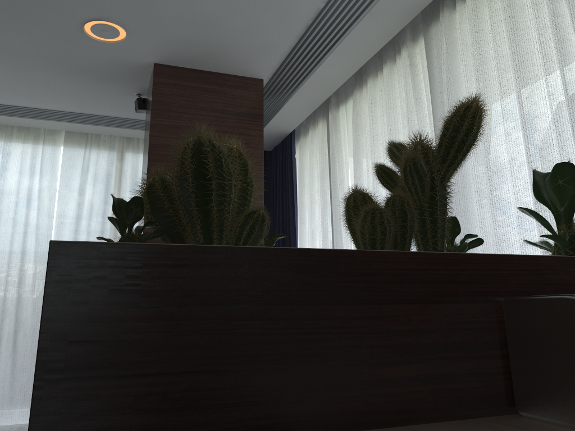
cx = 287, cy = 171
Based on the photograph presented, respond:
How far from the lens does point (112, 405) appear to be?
0.48 meters

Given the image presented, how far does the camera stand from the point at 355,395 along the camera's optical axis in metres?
0.57

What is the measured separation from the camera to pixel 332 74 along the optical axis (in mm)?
3642

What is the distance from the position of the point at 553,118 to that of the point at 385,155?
4.50ft

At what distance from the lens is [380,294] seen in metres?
0.61

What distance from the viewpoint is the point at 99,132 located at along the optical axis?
474 centimetres

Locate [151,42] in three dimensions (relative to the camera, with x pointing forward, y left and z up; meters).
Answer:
(3.17, 0.87, 0.82)

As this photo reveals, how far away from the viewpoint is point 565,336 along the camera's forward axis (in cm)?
57

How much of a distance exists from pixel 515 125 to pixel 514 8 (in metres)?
0.54

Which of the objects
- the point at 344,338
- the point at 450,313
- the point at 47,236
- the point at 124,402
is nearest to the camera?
the point at 124,402

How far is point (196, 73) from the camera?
3.52m

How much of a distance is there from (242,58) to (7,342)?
3092mm

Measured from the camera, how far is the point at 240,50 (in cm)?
329

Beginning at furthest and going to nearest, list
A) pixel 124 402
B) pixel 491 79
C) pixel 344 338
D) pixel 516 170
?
pixel 491 79, pixel 516 170, pixel 344 338, pixel 124 402

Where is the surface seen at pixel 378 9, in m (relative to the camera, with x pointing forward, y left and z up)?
(2.85, -0.52, 0.93)

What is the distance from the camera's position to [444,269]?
655 mm

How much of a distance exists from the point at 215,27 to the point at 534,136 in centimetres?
188

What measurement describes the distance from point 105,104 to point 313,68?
1.79 metres

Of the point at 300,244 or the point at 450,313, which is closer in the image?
the point at 450,313

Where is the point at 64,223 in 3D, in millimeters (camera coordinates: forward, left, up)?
(4510, 2030, -477)

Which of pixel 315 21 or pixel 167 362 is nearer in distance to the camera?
pixel 167 362

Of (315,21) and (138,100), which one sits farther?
(138,100)

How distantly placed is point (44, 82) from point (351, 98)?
232 centimetres
